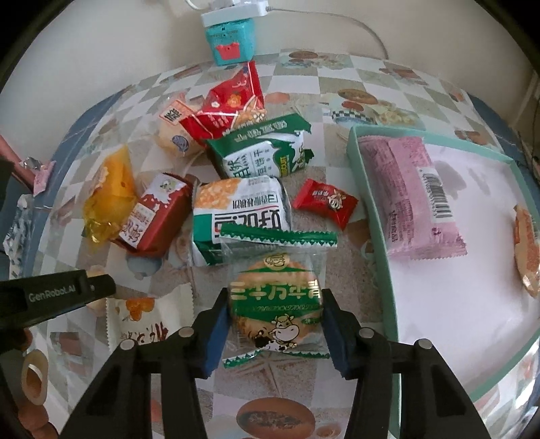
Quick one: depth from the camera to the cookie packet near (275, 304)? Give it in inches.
approx. 3.9 in
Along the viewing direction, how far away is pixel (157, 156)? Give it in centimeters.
approx. 19.6 cm
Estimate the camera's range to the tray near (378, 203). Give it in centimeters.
approx. 12.5 cm
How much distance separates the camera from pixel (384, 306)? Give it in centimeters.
approx. 11.2 cm
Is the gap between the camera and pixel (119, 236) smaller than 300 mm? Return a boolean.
true
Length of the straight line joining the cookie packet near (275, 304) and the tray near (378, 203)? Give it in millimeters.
approx. 92 mm
